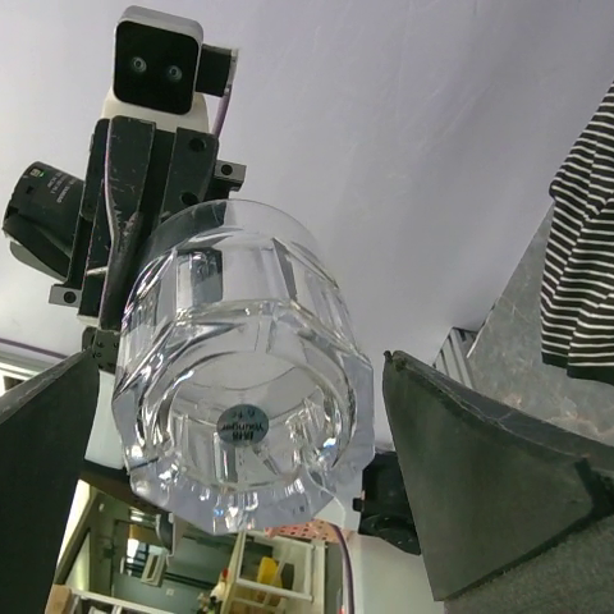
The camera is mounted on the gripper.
How deep is the black-and-white striped cloth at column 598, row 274 relative to the fingertips, in the gripper's pointing direction?
Answer: 8.0 in
sideways move needed to align with the black-and-white striped cloth?
Answer: right by 11.9 in
